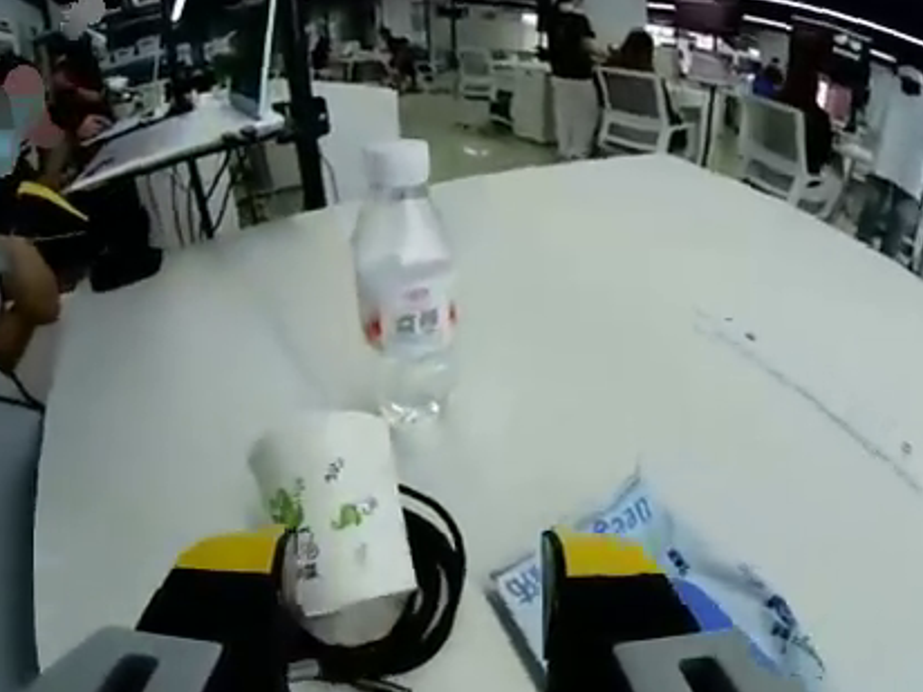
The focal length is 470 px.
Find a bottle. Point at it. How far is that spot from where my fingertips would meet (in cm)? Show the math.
Where the fingertips would meet: pixel (452, 516), depth ≈ 12.8 cm
Bottle: pixel (399, 240), depth ≈ 23.9 cm
Ahead = object depth − fingertip depth = 23.9 − 12.8 = 11.1 cm
Right of the fingertips ≈ -1.8 cm
Down from the fingertips ≈ -9.8 cm
Distance = √(ahead² + right² + down²) = √(11.1² + (-1.8)² + (-9.8)²) = 14.9 cm
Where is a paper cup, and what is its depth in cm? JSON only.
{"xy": [325, 469], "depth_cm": 18.8}
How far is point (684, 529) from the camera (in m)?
0.212
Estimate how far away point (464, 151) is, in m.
3.738
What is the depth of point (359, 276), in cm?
25.7
